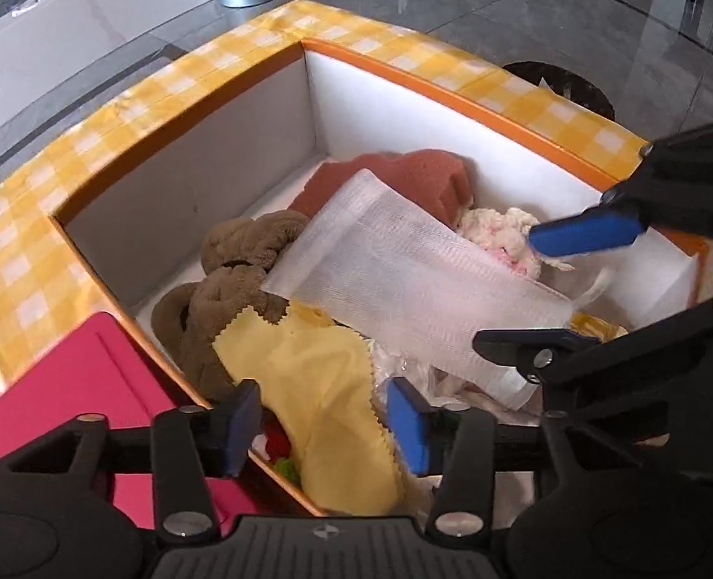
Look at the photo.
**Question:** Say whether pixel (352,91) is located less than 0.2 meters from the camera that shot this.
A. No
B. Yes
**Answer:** A.

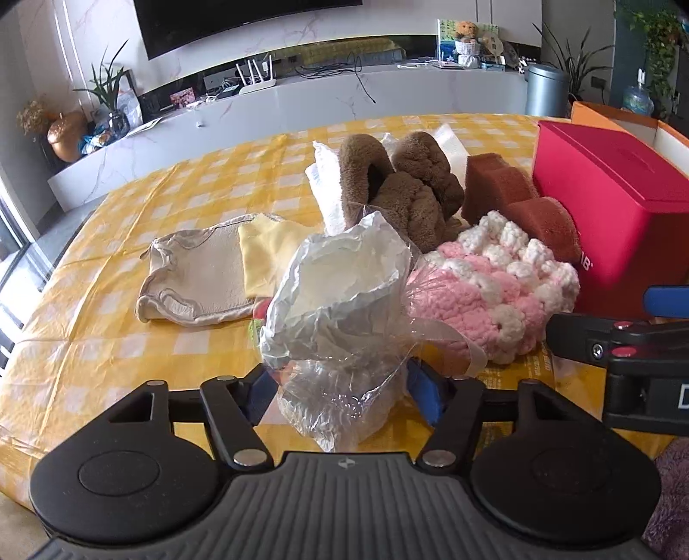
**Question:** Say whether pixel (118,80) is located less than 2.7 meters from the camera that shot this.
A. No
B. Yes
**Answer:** B.

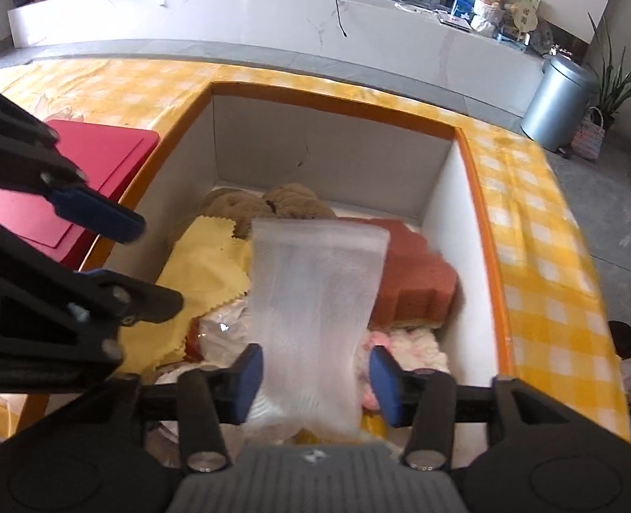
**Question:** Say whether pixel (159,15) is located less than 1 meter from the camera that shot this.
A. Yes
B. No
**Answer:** B.

